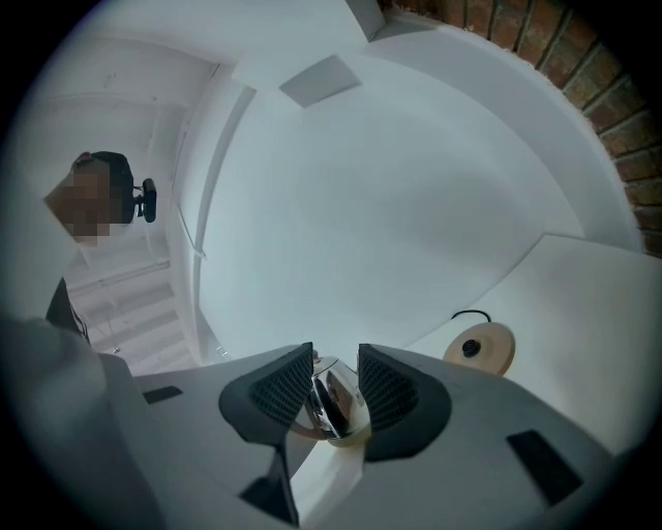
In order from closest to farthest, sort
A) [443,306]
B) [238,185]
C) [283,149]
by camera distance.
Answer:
1. [443,306]
2. [283,149]
3. [238,185]

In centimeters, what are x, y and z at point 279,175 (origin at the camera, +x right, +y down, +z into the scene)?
(-20.6, -34.2, 50.6)

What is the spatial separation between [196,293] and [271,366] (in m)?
1.898

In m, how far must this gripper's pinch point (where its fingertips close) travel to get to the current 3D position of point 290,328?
0.643

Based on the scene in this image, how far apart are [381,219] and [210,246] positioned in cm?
111.9

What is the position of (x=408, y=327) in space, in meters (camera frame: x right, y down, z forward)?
(0.213, 0.174, 0.419)

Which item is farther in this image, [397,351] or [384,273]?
[384,273]

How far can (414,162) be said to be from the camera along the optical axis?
31.4cm

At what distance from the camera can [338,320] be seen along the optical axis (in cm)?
53.1

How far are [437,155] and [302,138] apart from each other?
1.372ft

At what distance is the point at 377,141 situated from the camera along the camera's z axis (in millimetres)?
339

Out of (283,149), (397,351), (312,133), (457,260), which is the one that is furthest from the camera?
(283,149)

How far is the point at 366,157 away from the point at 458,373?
466mm

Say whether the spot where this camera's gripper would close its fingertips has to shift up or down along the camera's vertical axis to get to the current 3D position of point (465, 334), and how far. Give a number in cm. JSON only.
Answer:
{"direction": "down", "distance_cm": 8.2}

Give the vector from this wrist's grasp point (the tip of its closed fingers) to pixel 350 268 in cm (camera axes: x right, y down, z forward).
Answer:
(5.0, -5.2, 35.9)

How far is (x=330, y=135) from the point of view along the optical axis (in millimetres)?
388

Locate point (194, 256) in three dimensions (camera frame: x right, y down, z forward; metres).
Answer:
(-1.156, -0.100, 1.023)

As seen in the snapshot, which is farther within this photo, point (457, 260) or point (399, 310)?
point (399, 310)

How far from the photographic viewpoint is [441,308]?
364mm

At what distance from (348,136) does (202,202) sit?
3.218 feet

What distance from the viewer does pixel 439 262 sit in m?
0.345

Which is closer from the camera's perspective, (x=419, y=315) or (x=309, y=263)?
(x=419, y=315)

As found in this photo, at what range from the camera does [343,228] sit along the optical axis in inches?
17.50

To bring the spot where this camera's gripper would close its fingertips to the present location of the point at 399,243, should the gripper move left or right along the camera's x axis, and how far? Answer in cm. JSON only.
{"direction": "right", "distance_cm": 17.2}

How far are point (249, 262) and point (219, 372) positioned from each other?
74.7 cm

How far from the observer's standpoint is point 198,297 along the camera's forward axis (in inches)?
53.32

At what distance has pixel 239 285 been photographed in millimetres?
810
